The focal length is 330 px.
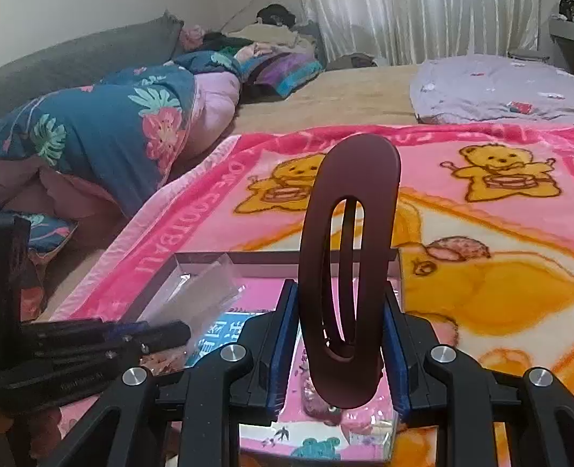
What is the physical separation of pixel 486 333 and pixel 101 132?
669mm

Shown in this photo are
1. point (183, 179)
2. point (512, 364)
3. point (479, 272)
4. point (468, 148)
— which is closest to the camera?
point (512, 364)

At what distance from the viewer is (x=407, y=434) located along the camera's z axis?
0.692ft

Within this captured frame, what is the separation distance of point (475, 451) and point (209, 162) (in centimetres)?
75.6

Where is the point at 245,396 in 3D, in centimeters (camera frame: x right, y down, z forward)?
(-1.1, 3.9, 7.2)

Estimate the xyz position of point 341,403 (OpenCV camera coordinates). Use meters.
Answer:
(0.021, 0.072, 0.124)

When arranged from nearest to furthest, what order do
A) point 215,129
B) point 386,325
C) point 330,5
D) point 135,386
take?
point 135,386
point 386,325
point 215,129
point 330,5

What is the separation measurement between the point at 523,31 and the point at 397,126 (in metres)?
2.376

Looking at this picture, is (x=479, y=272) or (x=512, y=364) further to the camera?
(x=479, y=272)

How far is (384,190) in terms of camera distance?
0.101 meters

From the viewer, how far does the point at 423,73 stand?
1159mm

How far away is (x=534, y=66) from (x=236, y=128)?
4.374 ft

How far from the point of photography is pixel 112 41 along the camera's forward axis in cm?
141.4

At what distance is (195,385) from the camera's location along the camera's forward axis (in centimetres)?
7.2

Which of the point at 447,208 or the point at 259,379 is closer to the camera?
the point at 259,379

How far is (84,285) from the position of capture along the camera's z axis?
19.19 inches

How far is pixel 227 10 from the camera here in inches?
95.94

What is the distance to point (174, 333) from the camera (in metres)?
0.214

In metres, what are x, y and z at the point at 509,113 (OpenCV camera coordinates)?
(0.527, -0.286, 0.620)

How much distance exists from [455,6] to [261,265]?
8.680 feet

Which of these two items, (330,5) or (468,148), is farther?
(330,5)

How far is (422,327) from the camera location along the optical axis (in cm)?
9.0

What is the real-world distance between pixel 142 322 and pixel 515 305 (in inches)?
13.08
